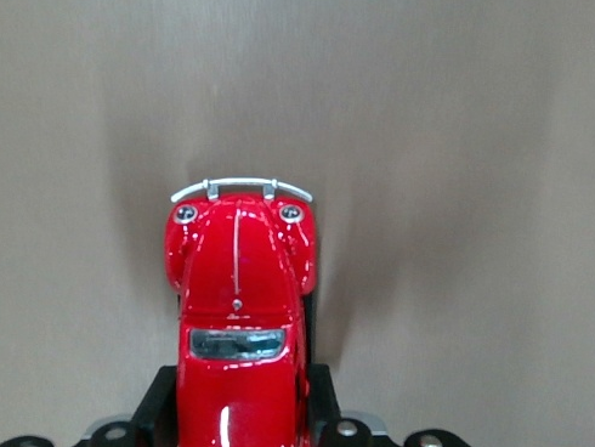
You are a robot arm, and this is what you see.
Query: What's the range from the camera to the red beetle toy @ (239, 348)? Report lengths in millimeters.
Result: About 130 mm.
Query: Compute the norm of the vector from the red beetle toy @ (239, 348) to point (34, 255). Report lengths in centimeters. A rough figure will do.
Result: About 8 cm.
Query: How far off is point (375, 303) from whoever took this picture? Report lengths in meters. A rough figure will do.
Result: About 0.16 m.
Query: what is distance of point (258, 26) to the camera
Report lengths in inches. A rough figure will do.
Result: About 5 in.
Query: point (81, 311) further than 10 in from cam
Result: No.
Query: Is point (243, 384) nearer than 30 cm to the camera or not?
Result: Yes.
